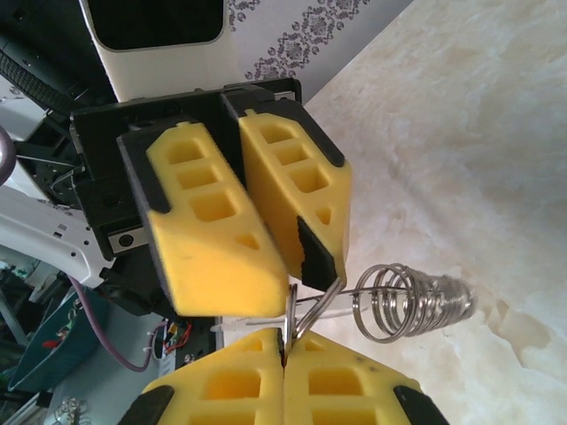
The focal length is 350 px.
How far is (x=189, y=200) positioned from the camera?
0.090 metres

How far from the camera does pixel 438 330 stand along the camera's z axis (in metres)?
0.265

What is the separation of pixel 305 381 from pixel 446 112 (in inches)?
15.47

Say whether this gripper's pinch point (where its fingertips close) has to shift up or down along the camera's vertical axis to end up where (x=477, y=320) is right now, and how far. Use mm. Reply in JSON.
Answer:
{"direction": "down", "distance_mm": 40}

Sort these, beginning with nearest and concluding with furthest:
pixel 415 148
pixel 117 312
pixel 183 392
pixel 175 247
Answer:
pixel 183 392 → pixel 175 247 → pixel 415 148 → pixel 117 312

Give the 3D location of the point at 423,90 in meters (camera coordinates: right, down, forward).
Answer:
(0.174, -0.157, 0.432)

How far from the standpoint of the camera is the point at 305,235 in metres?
0.095

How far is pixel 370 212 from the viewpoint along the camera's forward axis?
1.256 ft

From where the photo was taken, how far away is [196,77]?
5.41 inches

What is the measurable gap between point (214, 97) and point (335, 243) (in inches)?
3.03

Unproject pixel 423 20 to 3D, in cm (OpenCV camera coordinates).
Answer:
(21.2, -29.5, 52.0)

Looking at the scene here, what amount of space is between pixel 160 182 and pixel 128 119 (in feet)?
0.141

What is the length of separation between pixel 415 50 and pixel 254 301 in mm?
518

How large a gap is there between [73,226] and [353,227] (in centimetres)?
32.3

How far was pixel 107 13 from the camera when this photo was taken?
0.355 feet

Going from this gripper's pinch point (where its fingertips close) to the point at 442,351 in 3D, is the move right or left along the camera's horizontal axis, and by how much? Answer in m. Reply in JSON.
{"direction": "right", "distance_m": 0.116}

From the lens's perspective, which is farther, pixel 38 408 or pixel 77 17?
pixel 38 408

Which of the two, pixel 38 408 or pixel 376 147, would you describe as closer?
pixel 376 147

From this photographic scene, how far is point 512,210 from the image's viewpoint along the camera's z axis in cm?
27.5

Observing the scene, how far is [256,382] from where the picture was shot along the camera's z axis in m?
0.070

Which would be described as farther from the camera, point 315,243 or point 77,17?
point 77,17

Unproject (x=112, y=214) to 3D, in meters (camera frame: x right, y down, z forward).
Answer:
(-0.067, -0.001, 0.137)

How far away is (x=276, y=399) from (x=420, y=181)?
1.105 feet

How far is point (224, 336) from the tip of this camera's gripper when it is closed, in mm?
371

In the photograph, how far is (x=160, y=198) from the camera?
0.089 meters

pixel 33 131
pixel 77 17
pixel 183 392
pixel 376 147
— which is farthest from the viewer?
pixel 376 147

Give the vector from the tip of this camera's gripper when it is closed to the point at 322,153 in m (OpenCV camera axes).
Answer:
(0.012, -0.055, 0.017)
